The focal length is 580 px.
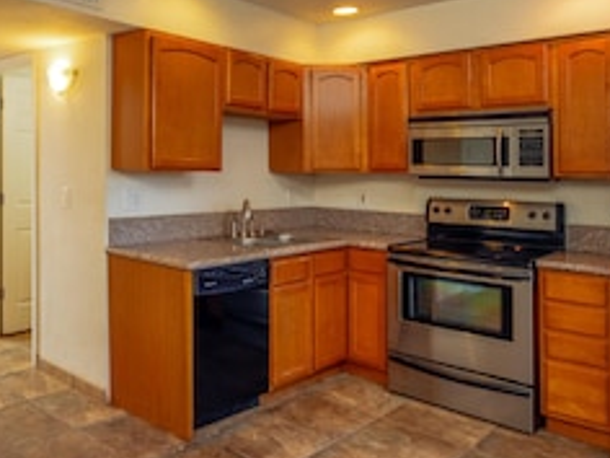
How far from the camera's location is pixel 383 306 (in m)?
4.05

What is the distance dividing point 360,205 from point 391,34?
1.28m

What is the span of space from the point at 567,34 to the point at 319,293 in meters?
2.05

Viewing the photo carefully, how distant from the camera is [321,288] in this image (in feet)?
12.9

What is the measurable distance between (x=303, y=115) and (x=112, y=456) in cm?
266

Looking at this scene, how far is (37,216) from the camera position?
11.9 ft

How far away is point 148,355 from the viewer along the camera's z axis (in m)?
3.12

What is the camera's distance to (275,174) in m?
4.62

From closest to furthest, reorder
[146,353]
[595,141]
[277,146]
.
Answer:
[146,353] < [595,141] < [277,146]

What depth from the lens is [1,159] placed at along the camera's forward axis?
424 cm

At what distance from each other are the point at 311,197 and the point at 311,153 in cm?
65

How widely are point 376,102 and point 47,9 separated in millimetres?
2443

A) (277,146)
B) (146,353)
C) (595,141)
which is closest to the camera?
(146,353)

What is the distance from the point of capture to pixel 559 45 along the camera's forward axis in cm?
376

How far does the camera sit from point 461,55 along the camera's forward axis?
404 cm

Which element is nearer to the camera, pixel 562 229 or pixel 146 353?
pixel 146 353

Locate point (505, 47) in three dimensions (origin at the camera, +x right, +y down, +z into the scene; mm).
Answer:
(1111, -1114, 3898)

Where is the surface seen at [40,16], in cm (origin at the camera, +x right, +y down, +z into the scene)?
(-139, -111, 273)

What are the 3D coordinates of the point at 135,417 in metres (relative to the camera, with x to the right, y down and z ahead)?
(-0.99, 1.05, 3.23)

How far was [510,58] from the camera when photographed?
153 inches

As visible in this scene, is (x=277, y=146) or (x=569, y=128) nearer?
(x=569, y=128)

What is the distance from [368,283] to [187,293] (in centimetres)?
151

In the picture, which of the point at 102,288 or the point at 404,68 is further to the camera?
the point at 404,68
